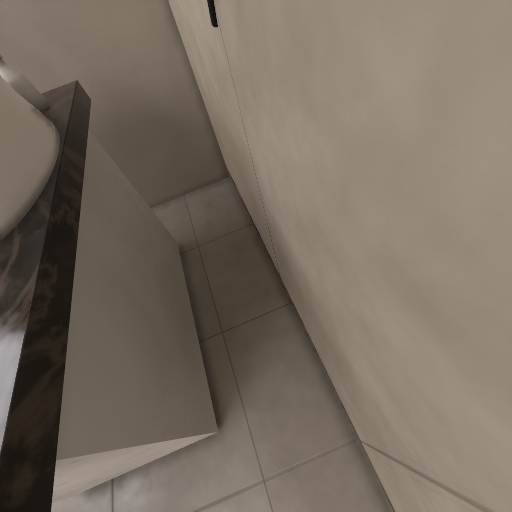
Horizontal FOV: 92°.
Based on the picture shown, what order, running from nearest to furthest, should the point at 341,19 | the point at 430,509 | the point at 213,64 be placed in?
the point at 341,19, the point at 430,509, the point at 213,64

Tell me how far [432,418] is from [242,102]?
0.501m

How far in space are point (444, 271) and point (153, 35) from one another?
4.335ft

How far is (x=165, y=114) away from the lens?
1.204m

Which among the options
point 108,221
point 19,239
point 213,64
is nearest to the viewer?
point 19,239

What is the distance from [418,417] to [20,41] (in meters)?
1.496

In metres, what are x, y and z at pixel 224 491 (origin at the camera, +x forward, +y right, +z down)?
(0.777, -0.099, 0.740)

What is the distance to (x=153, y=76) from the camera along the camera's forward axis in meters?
1.077

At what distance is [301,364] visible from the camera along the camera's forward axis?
928 millimetres

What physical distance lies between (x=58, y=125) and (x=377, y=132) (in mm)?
756

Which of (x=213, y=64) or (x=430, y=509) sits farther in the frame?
(x=213, y=64)

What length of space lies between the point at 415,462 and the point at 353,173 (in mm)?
376

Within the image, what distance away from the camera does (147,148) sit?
1296 millimetres

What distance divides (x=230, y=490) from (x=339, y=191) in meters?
0.981

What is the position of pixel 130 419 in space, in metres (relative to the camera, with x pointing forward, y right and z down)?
(0.468, -0.238, 0.310)

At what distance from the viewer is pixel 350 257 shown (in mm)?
253

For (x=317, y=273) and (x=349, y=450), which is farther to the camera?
(x=349, y=450)

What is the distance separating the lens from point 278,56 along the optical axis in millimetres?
226

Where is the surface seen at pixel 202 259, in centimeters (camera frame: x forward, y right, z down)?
(128.3, -27.7, 1.8)

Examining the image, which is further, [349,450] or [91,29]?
[91,29]

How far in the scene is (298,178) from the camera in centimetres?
31.0

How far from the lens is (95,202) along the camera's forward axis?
0.671 metres

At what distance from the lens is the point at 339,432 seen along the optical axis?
0.800 meters
